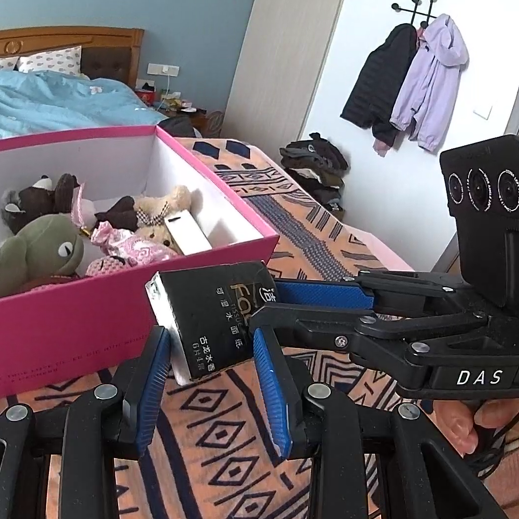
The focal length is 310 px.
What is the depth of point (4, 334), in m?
0.135
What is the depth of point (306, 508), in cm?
15.6
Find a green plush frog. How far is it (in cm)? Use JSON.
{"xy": [33, 249], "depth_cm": 21.8}
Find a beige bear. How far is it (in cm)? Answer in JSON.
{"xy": [162, 204], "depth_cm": 30.5}
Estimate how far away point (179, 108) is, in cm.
193.0
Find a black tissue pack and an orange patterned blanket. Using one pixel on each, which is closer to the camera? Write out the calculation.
Black tissue pack: at (212, 313), depth ≈ 12.1 cm
Orange patterned blanket: at (222, 447), depth ≈ 18.9 cm
Compare the depths: 12.1 < 18.9
Closer: black tissue pack
